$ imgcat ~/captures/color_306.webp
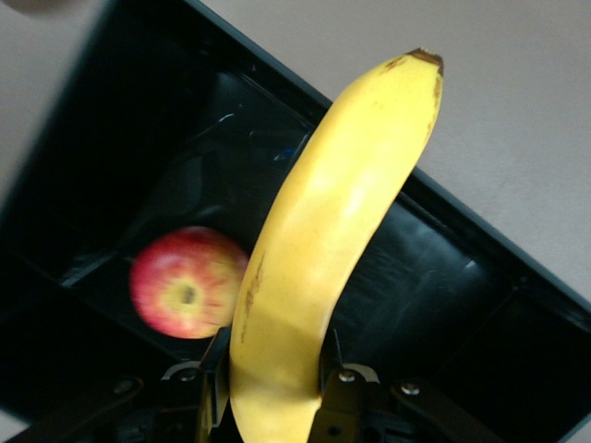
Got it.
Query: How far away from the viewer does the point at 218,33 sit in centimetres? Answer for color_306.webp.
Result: Roughly 18.5cm
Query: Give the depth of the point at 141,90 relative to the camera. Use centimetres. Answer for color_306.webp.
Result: Roughly 22.3cm
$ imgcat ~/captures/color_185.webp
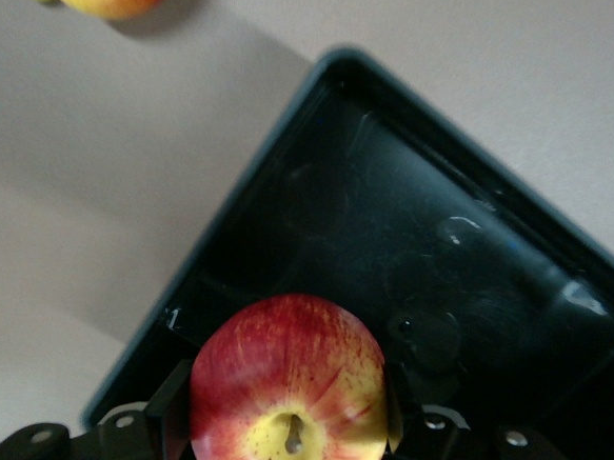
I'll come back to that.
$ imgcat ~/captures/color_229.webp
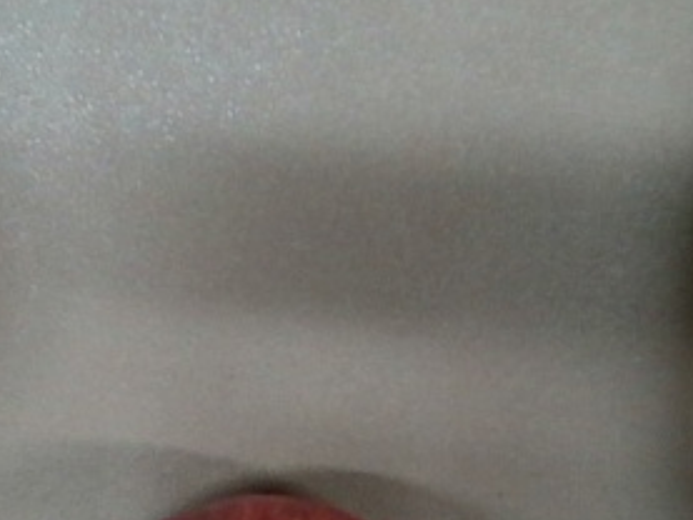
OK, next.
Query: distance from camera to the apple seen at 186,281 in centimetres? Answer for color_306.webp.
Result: Roughly 20.9cm
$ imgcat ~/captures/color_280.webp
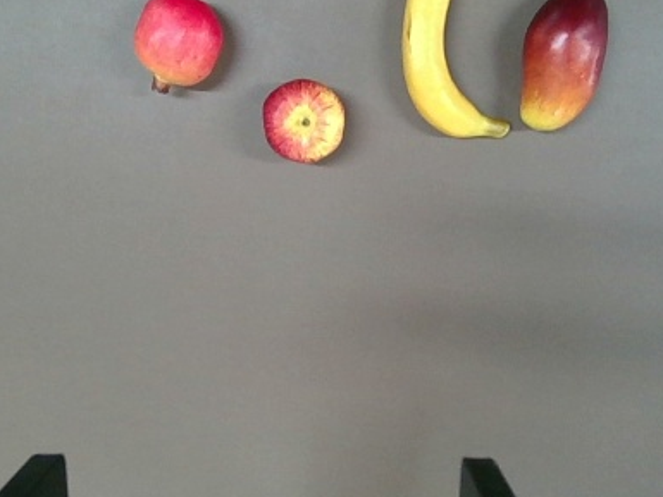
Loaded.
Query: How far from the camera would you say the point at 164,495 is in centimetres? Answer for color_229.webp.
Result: Roughly 18.1cm
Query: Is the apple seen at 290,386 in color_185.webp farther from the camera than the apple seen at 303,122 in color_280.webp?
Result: No
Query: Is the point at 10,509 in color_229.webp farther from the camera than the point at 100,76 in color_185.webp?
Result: No
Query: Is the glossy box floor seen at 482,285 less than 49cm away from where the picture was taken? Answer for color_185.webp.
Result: Yes
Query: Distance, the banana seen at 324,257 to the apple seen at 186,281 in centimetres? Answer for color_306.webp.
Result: Roughly 11.9cm
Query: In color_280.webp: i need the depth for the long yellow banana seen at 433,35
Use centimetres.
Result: Roughly 57.3cm
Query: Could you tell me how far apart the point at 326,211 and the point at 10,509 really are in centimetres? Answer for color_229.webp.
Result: Roughly 8.3cm
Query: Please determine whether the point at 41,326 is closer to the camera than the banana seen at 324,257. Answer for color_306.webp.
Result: No
